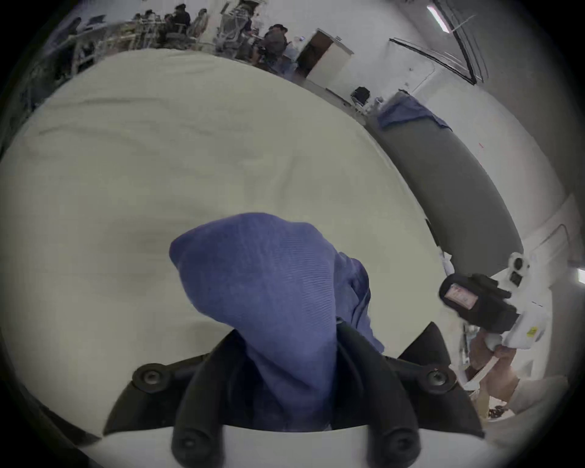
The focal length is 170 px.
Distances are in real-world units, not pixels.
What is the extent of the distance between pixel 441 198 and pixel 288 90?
1.059 metres

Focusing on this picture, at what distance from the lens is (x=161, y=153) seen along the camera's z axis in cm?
19.5

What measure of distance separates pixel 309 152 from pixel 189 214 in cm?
33.9

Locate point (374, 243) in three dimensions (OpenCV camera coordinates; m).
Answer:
(0.187, 0.021, 0.370)

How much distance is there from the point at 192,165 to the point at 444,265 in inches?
42.52

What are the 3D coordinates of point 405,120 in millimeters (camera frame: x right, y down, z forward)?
(820, -832, 909)

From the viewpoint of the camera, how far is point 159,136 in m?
0.203

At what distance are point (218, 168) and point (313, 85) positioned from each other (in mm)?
6896

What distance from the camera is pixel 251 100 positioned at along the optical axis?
0.418m

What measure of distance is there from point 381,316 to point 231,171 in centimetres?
36.7

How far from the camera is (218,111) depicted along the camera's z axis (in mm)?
312

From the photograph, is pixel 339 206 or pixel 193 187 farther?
pixel 339 206

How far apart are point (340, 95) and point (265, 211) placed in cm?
814.7

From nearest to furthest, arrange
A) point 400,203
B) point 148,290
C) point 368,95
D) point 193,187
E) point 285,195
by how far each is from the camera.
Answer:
point 148,290 → point 193,187 → point 285,195 → point 400,203 → point 368,95

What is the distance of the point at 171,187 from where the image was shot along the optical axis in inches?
7.33

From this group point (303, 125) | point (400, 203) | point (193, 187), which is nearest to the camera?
point (193, 187)

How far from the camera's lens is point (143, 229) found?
0.147m

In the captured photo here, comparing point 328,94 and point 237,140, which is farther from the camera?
point 328,94

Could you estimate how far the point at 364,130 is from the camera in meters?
1.151

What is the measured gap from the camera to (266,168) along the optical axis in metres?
0.297

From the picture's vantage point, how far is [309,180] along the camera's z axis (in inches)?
13.72

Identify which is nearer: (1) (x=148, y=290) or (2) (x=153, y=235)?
(1) (x=148, y=290)

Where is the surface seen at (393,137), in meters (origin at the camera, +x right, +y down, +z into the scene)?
(0.756, -0.734, 1.034)
